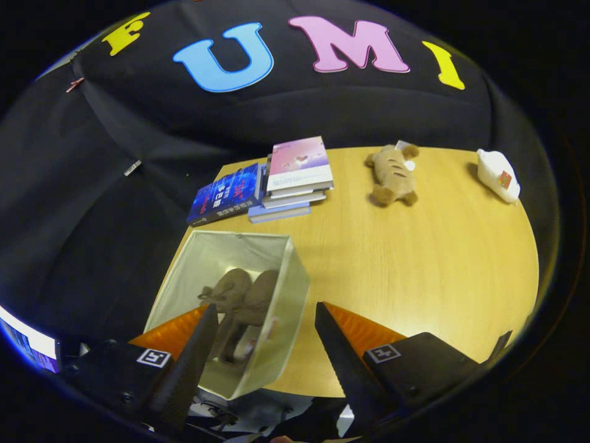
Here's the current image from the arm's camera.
### Report the point-to-point distance between point [424, 255] and point [214, 288]. I need it in centimeters. A rough figure will do.
46 cm

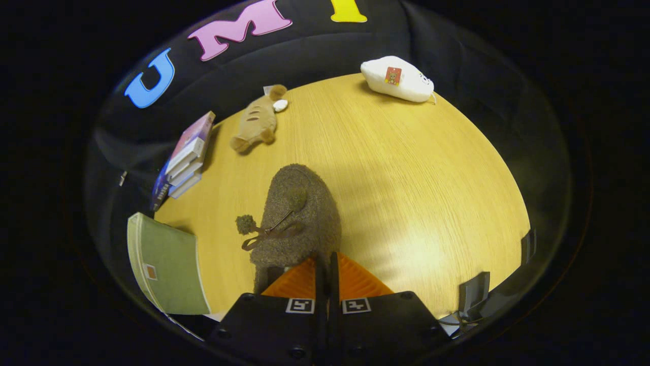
### Report the point-to-point distance between point [367, 303] and point [378, 139]. I need it in centimeters. A rough figure will do.
30 cm

